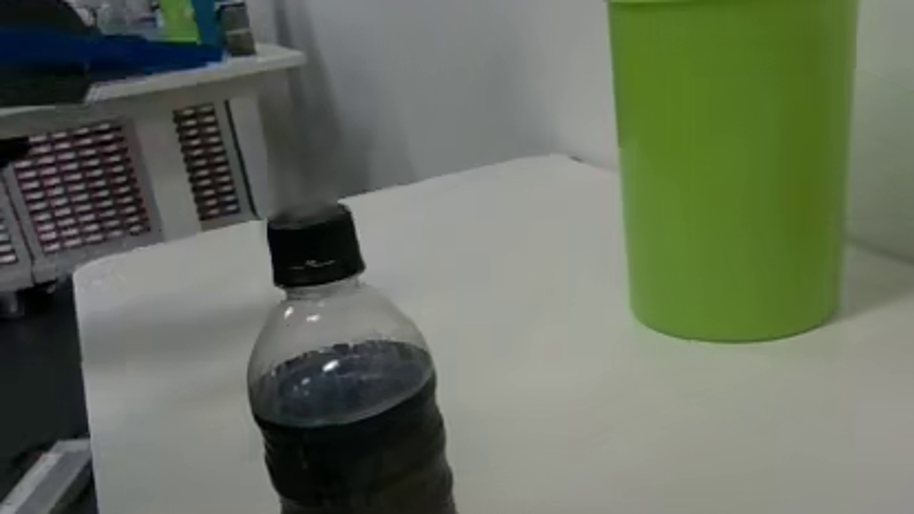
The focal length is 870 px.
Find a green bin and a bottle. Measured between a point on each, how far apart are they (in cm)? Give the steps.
Green bin: pixel (734, 129), depth: about 52.5 cm
Bottle: pixel (349, 422), depth: about 29.5 cm
Gap across the image: about 25.1 cm
Depth gap = 52.5 - 29.5 = 23.0 cm
Straight-line distance = sqrt(gap across the image^2 + depth gap^2) = sqrt(25.1^2 + 23.0^2) = 34.0 cm
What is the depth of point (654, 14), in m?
0.512
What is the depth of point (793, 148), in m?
0.533
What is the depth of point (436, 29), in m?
1.365
